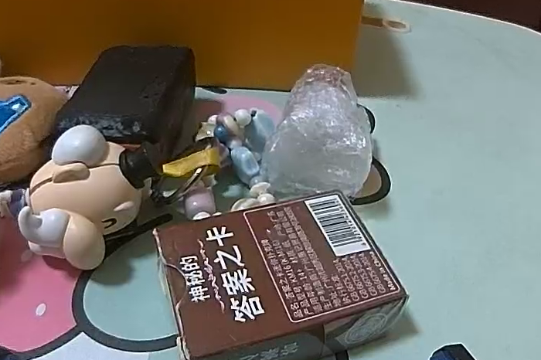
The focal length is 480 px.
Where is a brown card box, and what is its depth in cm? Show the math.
Pixel: (280, 285)
Edge pixels: (173, 313), (382, 254)
Size in pixels = sqrt((382 - 173)**2 + (313 - 254)**2) = 217 px
Physical size ~ 5.2 cm
Depth = focal length * physical size / size in pixels = 480 * 5.2 / 217 = 11.5 cm
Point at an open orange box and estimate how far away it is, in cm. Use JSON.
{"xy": [142, 15], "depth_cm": 17.7}
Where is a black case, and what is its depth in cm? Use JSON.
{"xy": [134, 96], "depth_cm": 14.9}
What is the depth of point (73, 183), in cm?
12.4
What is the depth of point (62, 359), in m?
0.116
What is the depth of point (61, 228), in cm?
12.1
